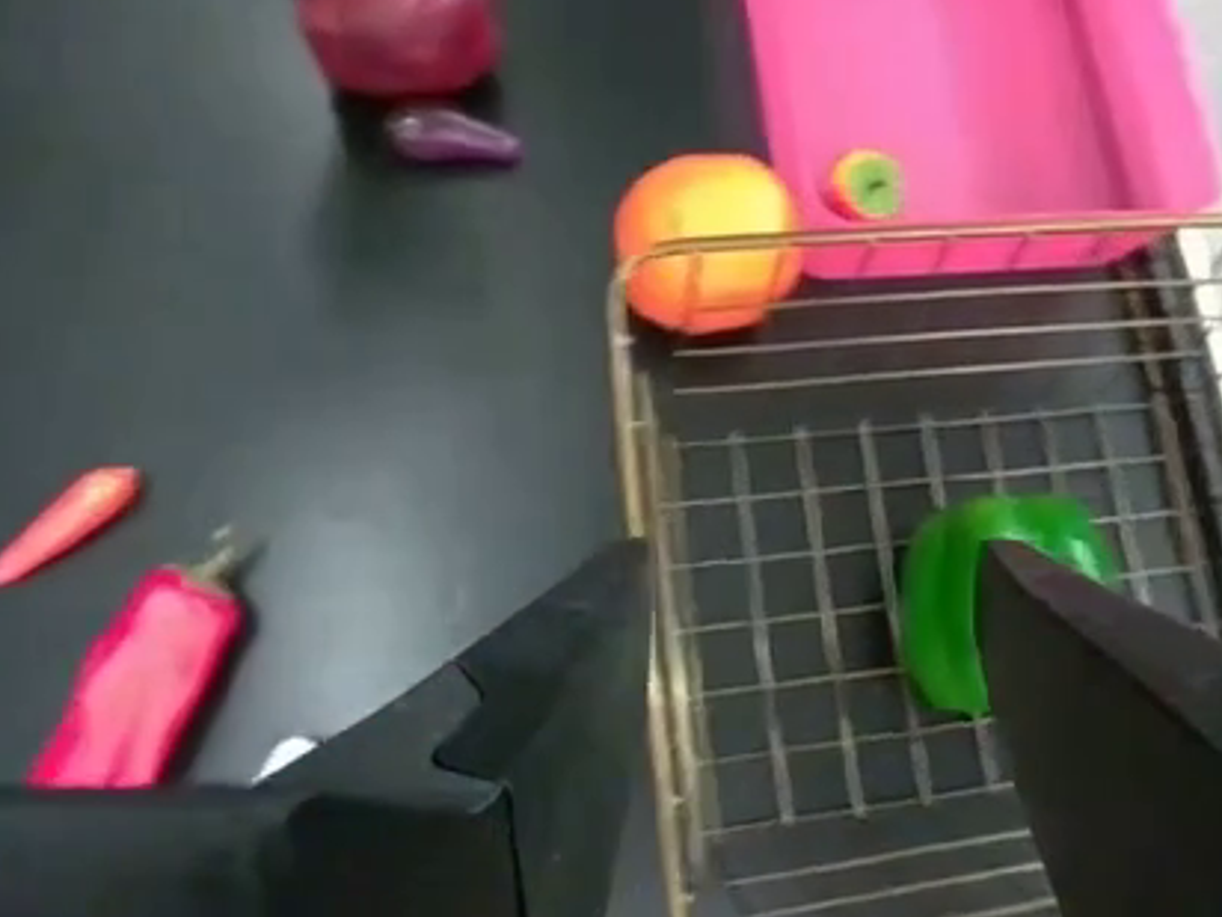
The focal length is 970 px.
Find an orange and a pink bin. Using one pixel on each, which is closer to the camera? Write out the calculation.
Orange: at (701, 194), depth: about 36.5 cm
Pink bin: at (965, 37), depth: about 49.2 cm
Depths: 36.5 < 49.2
Closer: orange
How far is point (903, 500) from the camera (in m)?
0.416
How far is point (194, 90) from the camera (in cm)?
41.2
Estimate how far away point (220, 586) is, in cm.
33.8
